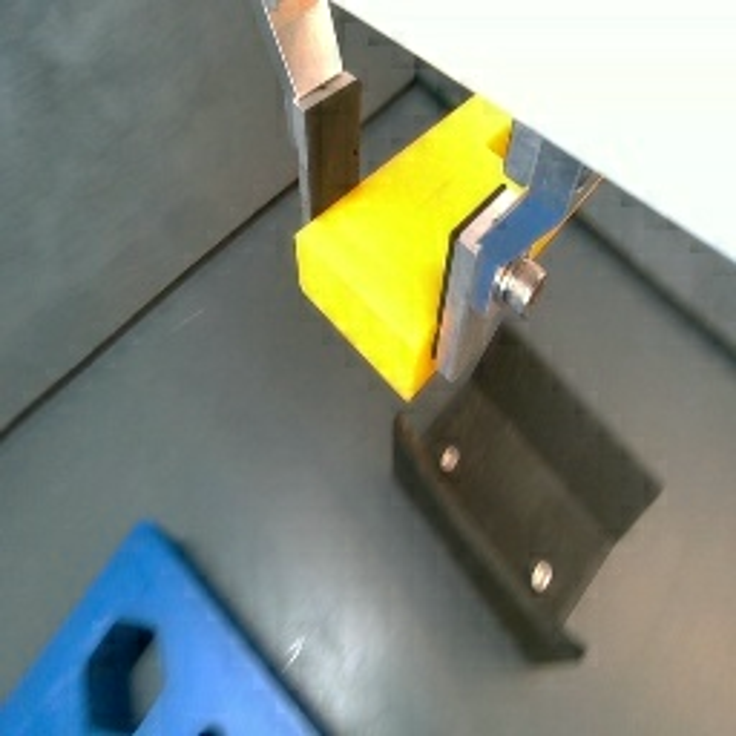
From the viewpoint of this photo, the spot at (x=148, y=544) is 0.250 m away.
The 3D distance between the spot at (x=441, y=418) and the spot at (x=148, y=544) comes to 0.192 m.
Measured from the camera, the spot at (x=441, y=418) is 0.312 m away.
